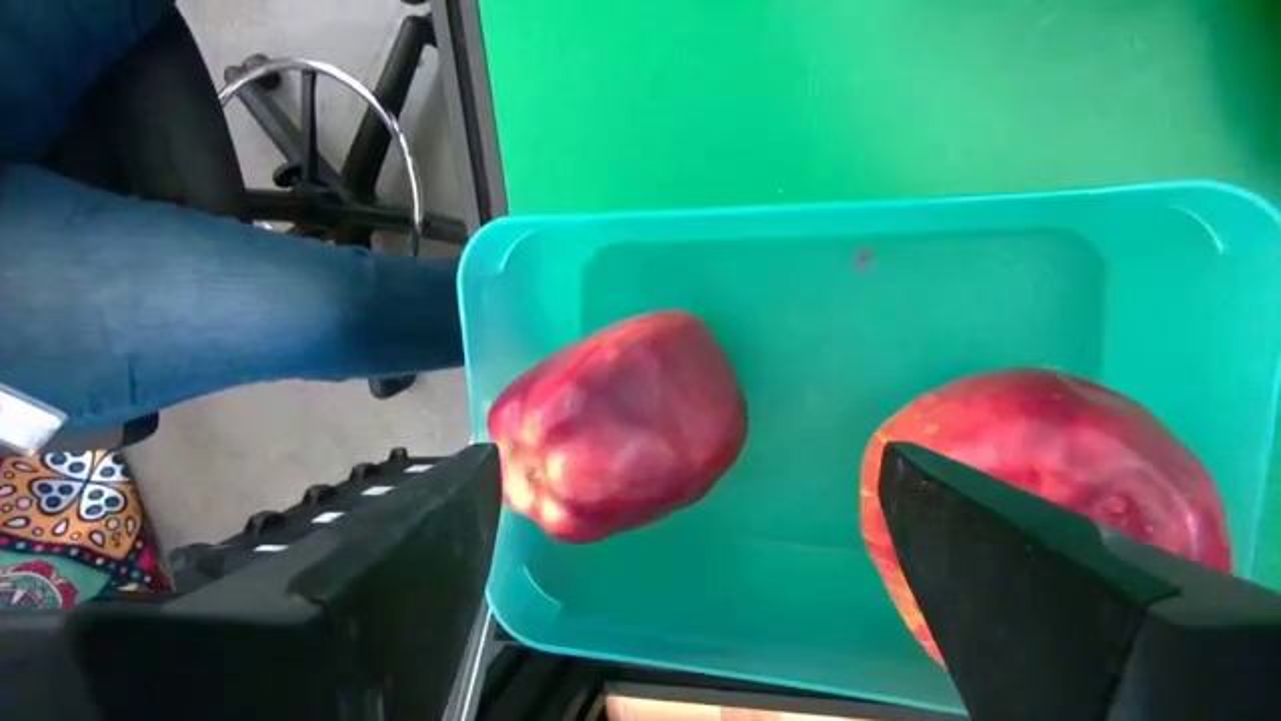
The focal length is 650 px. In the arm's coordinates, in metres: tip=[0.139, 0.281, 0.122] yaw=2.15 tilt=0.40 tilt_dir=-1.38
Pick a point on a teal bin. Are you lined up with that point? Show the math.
Teal bin: pixel (841, 283)
Where the gripper would land: (800, 343)
Error right in the picture ≈ 0.012 m
Error up in the picture ≈ 0.020 m
Picture right, in the arm's axes = (cos(yaw), sin(yaw)) = (cos(2.15), sin(2.15)) = (-0.547, 0.837)
Picture up, in the arm's axes = (-sin(yaw), cos(yaw)) = (-0.837, -0.547)
Move = error right × picture right + error up × picture up = 0.012 × (-0.547, 0.837) + 0.020 × (-0.837, -0.547) = (-0.023, -0.001) m
Target = tip + move = (0.139, 0.281) + (-0.023, -0.001) = (0.116, 0.280) m
Distance to move = √((-0.023)² + (-0.001)²) = 0.023 m
Lined up (within 0.02 m)? 0.023 ≥ 0.02, so no
